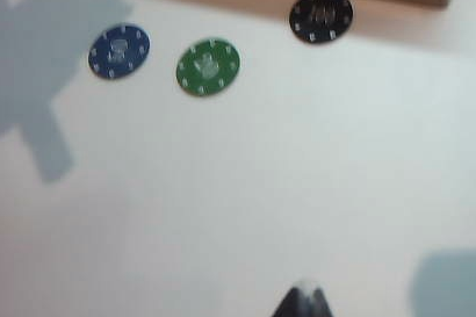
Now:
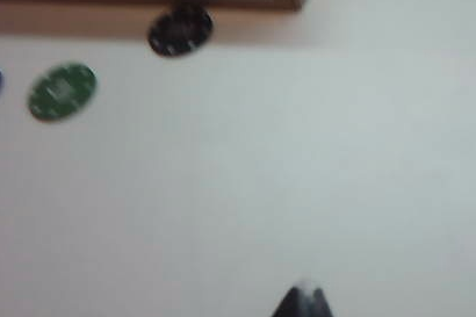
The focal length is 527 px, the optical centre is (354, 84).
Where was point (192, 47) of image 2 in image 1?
[332, 36]
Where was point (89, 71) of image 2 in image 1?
[234, 50]
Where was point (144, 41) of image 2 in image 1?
[285, 22]
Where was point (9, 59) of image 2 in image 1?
[156, 24]
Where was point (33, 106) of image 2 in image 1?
[181, 78]
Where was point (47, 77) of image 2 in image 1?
[194, 50]
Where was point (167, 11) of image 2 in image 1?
out of view
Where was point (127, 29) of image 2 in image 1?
[268, 7]
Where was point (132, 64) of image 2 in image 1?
[275, 48]
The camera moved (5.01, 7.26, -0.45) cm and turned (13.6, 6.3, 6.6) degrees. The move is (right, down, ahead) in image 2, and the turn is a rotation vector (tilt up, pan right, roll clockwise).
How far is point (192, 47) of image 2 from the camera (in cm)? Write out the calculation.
Same point in image 1: (332, 36)
Lens distortion: small
With the camera's turn undone = (332, 36) rotated by (-13.6, -6.3, -6.6) degrees = (275, 168)
Parallax in y = 168 - 47 = 121 px
Pixels from centre = 168 - 84 = 84 px
Depth = (focal length × move down - pixels from centre × move ahead) / parallax = (527 × 7.26 - 84 × (-0.45)) / 121 = (3826.02 - (-37.8)) / 121 = 3863.82 / 121 = 31.9 cm
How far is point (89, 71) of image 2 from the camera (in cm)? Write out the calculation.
Same point in image 1: (234, 50)
Lens distortion: small
With the camera's turn undone = (234, 50) rotated by (-13.6, -6.3, -6.6) degrees = (173, 195)
Parallax in y = 195 - 71 = 124 px
Pixels from centre = 195 - 84 = 111 px
Depth = (focal length × move down - pixels from centre × move ahead) / parallax = (527 × 7.26 - 111 × (-0.45)) / 124 = (3826.02 - (-49.95)) / 124 = 3875.97 / 124 = 31.3 cm
